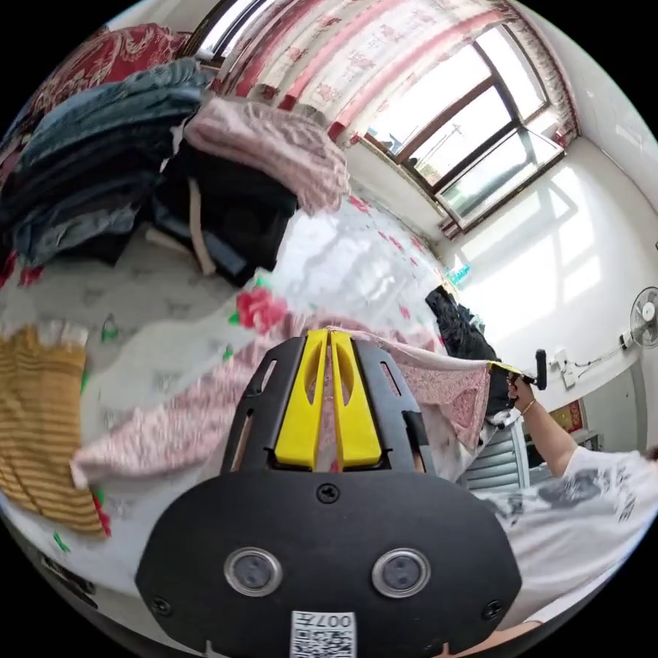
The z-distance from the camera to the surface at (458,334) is 3.6 feet.
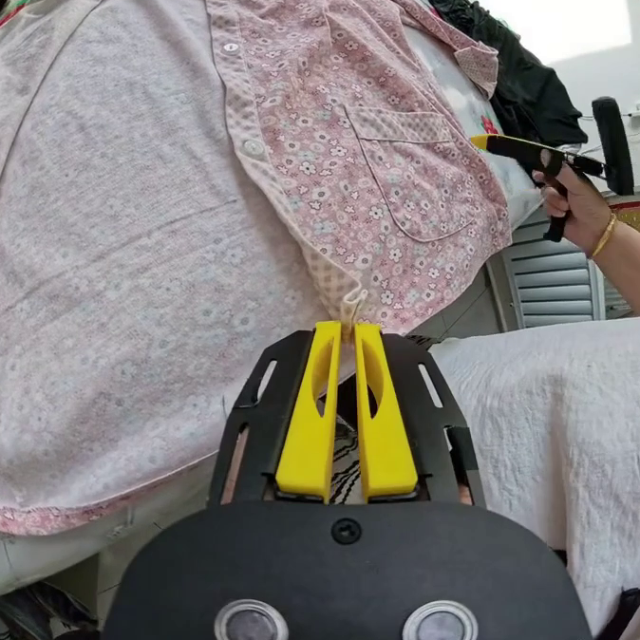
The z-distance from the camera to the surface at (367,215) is 0.7 feet.
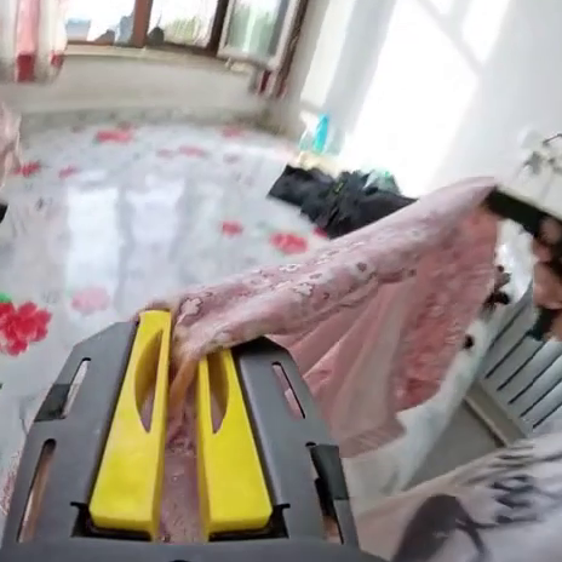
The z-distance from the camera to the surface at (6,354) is 1.5 feet.
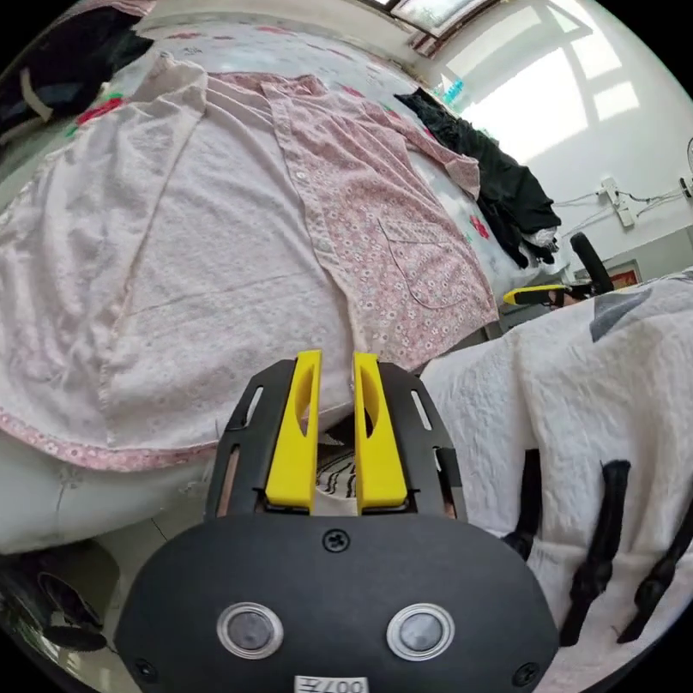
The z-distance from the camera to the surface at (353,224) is 1.0 feet.
